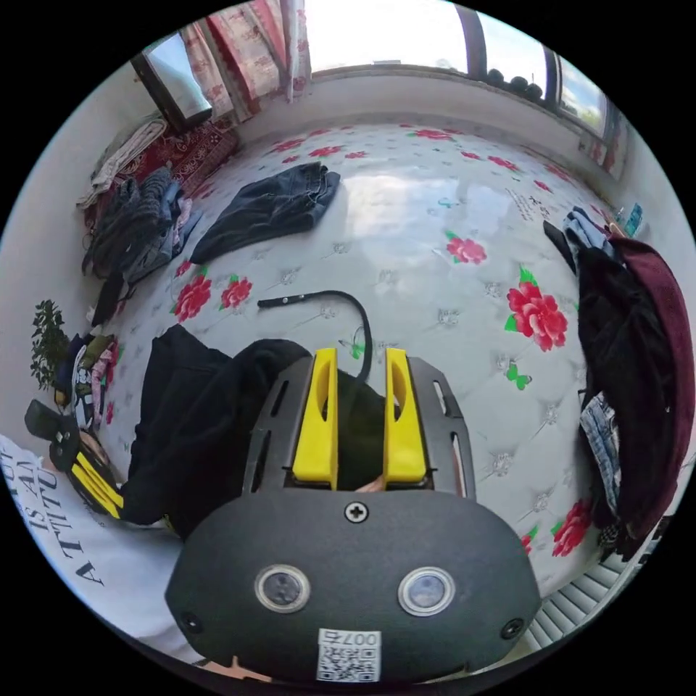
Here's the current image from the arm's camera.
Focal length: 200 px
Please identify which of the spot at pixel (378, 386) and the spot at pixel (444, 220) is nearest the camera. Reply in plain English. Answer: The spot at pixel (378, 386).
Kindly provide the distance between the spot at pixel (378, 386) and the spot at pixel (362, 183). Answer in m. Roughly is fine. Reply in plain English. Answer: I'd say 0.51 m.
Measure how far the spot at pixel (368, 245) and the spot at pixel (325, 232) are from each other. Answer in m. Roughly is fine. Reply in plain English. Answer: Straight line: 0.10 m.
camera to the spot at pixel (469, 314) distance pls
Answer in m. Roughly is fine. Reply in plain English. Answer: The depth is 0.27 m.
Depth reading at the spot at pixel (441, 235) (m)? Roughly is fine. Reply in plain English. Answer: Depth: 0.33 m.
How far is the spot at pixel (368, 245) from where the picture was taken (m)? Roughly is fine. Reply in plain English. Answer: I'd say 0.34 m.
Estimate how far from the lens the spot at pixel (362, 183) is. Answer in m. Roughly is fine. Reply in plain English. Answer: 0.42 m.
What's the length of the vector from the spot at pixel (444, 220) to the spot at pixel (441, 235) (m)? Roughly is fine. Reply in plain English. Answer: My estimate is 0.06 m.
